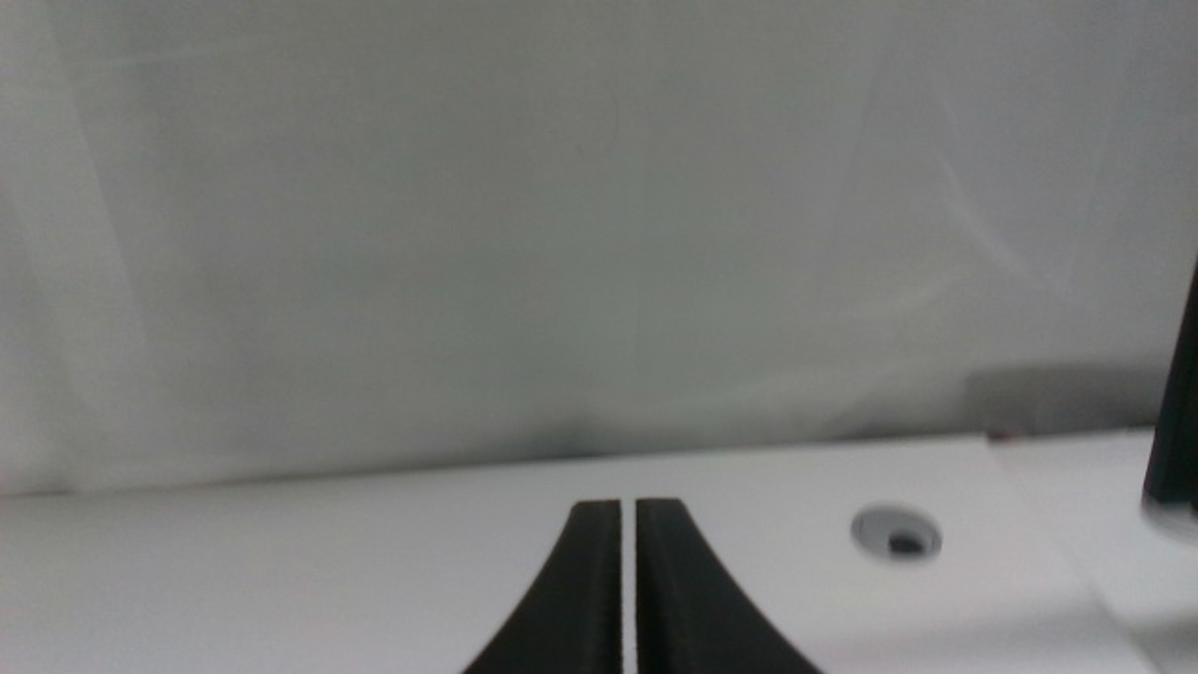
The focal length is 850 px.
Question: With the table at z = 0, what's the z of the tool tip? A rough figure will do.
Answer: About 311 mm.

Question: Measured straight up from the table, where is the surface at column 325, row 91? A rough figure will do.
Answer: About 278 mm.

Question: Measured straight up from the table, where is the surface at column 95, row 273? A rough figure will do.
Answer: About 172 mm.

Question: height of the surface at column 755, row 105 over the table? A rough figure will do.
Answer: About 253 mm.

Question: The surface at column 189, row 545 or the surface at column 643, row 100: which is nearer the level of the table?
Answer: The surface at column 189, row 545.

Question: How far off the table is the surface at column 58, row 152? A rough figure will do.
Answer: About 253 mm.

